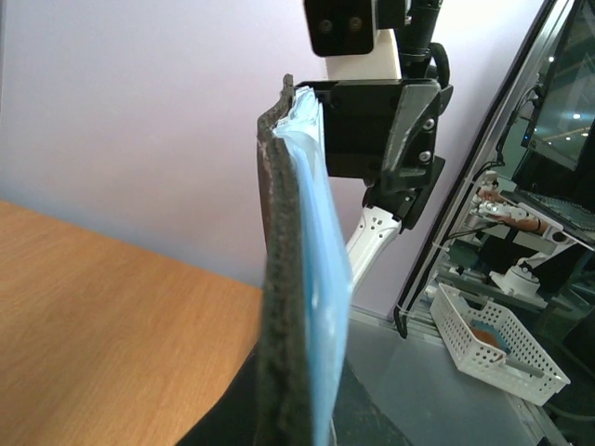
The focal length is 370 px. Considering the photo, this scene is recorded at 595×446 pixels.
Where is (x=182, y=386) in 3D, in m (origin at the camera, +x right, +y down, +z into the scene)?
(-0.161, 0.239, 0.521)

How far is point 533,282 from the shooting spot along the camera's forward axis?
4.170ft

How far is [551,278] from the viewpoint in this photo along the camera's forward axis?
4.262ft

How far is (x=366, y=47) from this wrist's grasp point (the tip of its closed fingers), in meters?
0.197

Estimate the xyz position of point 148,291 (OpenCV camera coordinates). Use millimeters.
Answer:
(-278, 135, 689)

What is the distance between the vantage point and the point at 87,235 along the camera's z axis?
78.9cm

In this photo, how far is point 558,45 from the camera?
0.523 m

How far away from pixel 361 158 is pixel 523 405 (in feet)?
2.517

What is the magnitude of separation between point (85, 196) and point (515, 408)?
3.348 feet

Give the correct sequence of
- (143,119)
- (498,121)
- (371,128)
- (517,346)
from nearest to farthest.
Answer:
1. (371,128)
2. (498,121)
3. (143,119)
4. (517,346)

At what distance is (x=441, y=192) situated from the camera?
78.2 centimetres

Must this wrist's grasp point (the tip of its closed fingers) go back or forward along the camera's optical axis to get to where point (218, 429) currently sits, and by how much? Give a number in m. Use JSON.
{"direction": "back", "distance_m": 0.044}

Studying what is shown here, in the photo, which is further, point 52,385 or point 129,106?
point 129,106

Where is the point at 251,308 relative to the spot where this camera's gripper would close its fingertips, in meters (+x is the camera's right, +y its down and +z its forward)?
(-0.089, 0.147, 0.654)

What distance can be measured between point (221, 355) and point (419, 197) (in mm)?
411

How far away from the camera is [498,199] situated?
0.747 metres

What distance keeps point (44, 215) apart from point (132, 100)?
329 mm

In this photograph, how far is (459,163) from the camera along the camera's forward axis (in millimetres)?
758

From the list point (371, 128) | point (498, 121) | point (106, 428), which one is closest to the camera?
point (371, 128)

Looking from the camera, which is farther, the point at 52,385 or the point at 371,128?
the point at 52,385

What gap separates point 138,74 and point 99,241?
362 mm

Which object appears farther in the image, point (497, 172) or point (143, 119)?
point (143, 119)

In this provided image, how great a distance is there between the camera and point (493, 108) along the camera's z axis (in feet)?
2.342

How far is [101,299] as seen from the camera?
2.056ft

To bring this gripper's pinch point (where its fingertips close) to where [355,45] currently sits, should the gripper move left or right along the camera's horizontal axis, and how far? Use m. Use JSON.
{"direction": "right", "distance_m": 0.037}

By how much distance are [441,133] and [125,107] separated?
656 mm

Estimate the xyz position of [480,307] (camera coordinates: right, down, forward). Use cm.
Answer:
(51.1, 23.9, 99.5)
